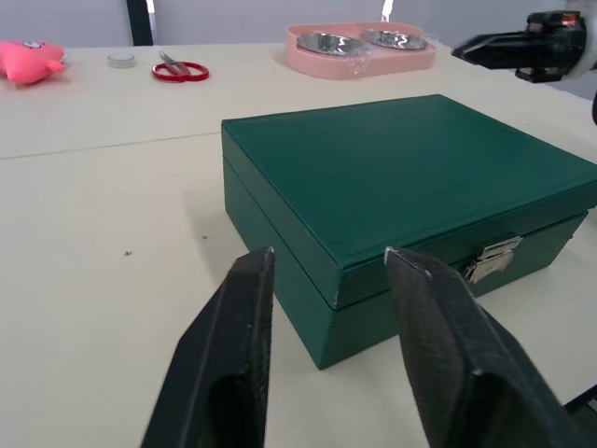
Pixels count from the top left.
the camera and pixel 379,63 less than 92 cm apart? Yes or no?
Yes
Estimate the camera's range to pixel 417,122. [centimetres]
About 30.0 cm from the camera.
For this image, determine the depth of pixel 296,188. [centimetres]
I'd estimate 20.9 cm.
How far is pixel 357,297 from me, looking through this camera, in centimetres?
About 18.0 cm.
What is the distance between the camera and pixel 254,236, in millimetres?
Approximately 264 mm.
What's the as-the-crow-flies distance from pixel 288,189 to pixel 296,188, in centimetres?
~0.4 cm
